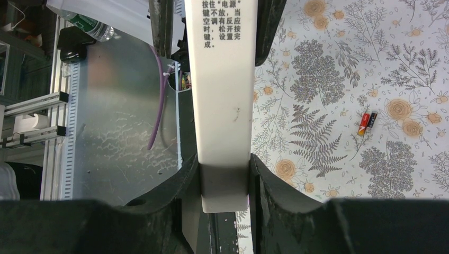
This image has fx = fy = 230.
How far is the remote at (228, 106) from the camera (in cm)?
10.7
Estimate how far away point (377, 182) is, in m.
0.41
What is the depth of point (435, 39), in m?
0.43
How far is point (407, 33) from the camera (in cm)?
44.3
